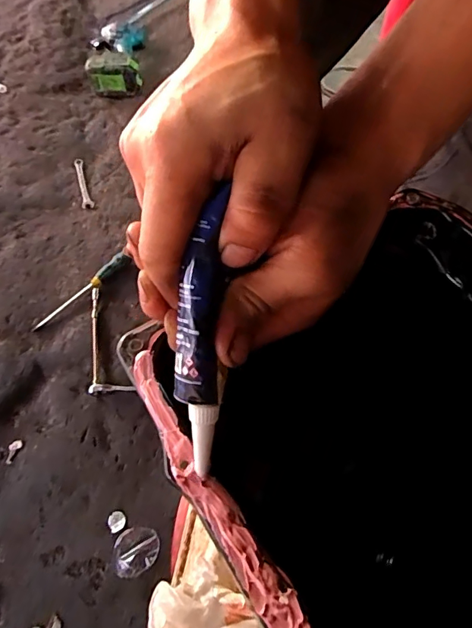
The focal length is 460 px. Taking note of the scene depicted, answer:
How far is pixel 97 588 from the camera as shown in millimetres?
710

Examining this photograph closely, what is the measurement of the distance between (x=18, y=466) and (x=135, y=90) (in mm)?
968

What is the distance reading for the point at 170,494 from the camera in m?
0.781

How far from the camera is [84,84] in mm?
1291

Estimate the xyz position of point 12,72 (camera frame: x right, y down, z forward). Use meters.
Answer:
(-0.643, -0.696, 1.321)

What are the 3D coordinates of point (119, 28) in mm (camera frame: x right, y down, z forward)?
(-348, -855, 1376)

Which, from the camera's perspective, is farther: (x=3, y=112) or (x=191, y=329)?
(x=3, y=112)

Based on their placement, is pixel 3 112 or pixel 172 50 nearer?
pixel 3 112

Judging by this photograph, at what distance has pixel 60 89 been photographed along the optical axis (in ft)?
4.184

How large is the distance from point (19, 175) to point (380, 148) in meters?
1.119

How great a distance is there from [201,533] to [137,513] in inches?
20.33

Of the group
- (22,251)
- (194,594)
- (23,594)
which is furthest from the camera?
(22,251)

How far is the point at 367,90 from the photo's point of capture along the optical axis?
20.6cm

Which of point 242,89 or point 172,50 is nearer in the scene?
point 242,89

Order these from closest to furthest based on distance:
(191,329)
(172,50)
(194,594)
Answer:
(191,329) → (194,594) → (172,50)

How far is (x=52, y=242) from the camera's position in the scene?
1022mm

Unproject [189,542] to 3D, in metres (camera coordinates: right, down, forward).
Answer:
(-0.031, 0.157, 0.314)

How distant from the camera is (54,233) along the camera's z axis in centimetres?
103.5

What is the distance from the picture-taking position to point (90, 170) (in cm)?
114.7

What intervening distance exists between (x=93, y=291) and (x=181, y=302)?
0.796m

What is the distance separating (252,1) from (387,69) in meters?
0.065

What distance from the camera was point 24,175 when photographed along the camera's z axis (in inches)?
43.83

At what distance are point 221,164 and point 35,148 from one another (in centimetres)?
116.0
